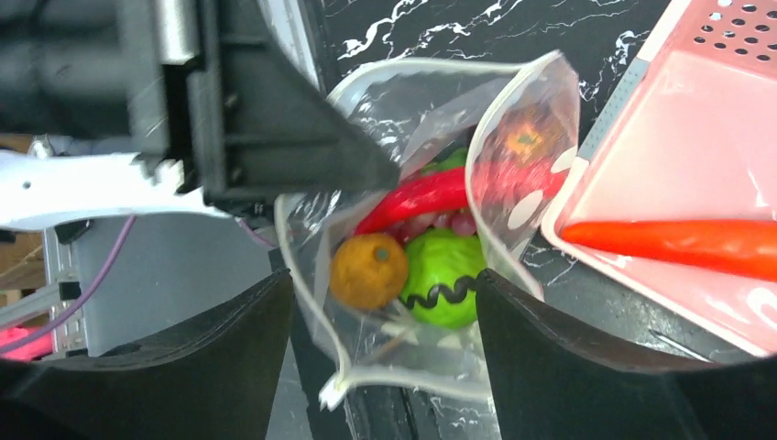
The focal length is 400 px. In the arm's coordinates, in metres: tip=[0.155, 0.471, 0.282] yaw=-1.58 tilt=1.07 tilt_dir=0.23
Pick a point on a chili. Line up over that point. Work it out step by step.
Chili: at (729, 247)
Where the gripper would land: (458, 277)
Gap right in the image ≈ 0.178 m
Gap up in the image ≈ 0.020 m
Image right, in the arm's axes = (cos(yaw), sin(yaw)) = (cos(-1.58), sin(-1.58)) = (-0.009, -1.000)
Image up, in the arm's axes = (-sin(yaw), cos(yaw)) = (1.000, -0.009)
Move = gap right × image right + gap up × image up = 0.178 × (-0.009, -1.000) + 0.020 × (1.000, -0.009) = (0.018, -0.178) m
Target = tip + move = (0.155, 0.471) + (0.018, -0.178) = (0.173, 0.293) m
Length of the move = √(0.018² + (-0.178)²) = 0.179 m
Lined up already (within 0.02 m)? 0.179 ≥ 0.02, so no
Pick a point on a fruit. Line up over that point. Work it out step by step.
Fruit: at (367, 270)
Where the gripper would land: (458, 277)
Gap right in the image ≈ -0.051 m
Gap up in the image ≈ 0.004 m
Image right, in the arm's axes = (cos(yaw), sin(yaw)) = (cos(-1.58), sin(-1.58)) = (-0.009, -1.000)
Image up, in the arm's axes = (-sin(yaw), cos(yaw)) = (1.000, -0.009)
Move = gap right × image right + gap up × image up = -0.051 × (-0.009, -1.000) + 0.004 × (1.000, -0.009) = (0.004, 0.051) m
Target = tip + move = (0.155, 0.471) + (0.004, 0.051) = (0.159, 0.522) m
Length of the move = √(0.004² + 0.051²) = 0.051 m
Lined up already (within 0.02 m)? 0.051 ≥ 0.02, so no
